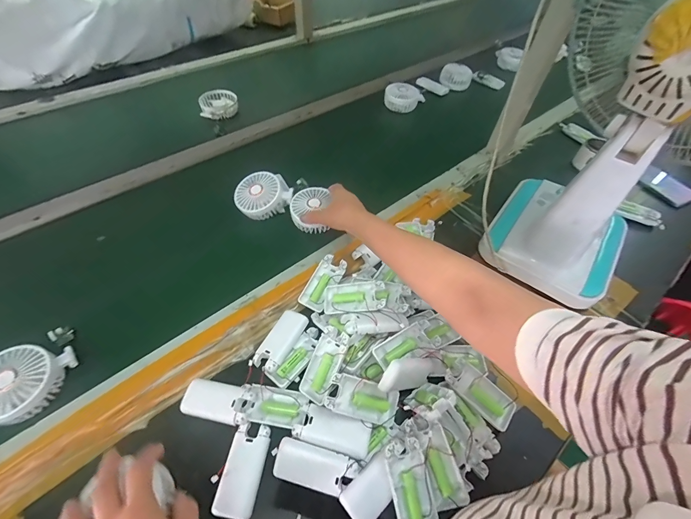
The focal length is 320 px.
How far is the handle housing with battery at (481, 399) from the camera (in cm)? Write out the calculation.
Opposite edges: (449, 369), (509, 423)
Physical span ~ 10.7 cm
Span in pixels = sqrt((509 - 449)**2 + (423 - 369)**2) = 81 px
Depth = focal length * physical span / span in pixels = 320 * 10.7 / 81 = 42.3 cm
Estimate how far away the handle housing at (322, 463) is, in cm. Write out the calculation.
Opposite edges: (277, 448), (356, 474)
Physical span ~ 9.6 cm
Span in pixels = sqrt((356 - 277)**2 + (474 - 448)**2) = 83 px
Depth = focal length * physical span / span in pixels = 320 * 9.6 / 83 = 37.0 cm
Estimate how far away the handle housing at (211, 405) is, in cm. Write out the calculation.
Opposite edges: (181, 401), (236, 412)
Physical span ~ 7.1 cm
Span in pixels = sqrt((236 - 181)**2 + (412 - 401)**2) = 56 px
Depth = focal length * physical span / span in pixels = 320 * 7.1 / 56 = 40.6 cm
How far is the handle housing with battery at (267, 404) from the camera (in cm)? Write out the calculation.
Opposite edges: (234, 403), (307, 416)
Physical span ~ 9.4 cm
Span in pixels = sqrt((307 - 234)**2 + (416 - 403)**2) = 74 px
Depth = focal length * physical span / span in pixels = 320 * 9.4 / 74 = 40.6 cm
